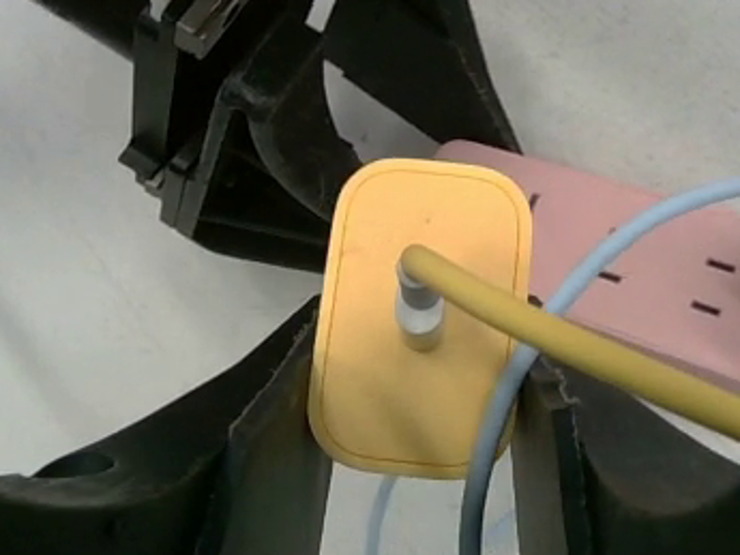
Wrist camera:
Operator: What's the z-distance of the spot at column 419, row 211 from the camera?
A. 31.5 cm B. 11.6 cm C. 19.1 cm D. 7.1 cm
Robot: B
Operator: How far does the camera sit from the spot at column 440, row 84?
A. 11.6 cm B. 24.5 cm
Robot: B
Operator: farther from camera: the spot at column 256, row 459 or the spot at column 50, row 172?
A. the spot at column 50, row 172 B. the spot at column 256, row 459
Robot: A
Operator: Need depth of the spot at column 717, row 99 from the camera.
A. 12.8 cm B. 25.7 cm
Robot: B
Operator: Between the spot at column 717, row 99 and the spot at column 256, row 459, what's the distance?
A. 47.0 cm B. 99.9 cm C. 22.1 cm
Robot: C
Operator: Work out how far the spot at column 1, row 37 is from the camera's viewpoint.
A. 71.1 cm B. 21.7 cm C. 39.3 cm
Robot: C
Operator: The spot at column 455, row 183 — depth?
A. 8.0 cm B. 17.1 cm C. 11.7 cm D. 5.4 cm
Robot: C
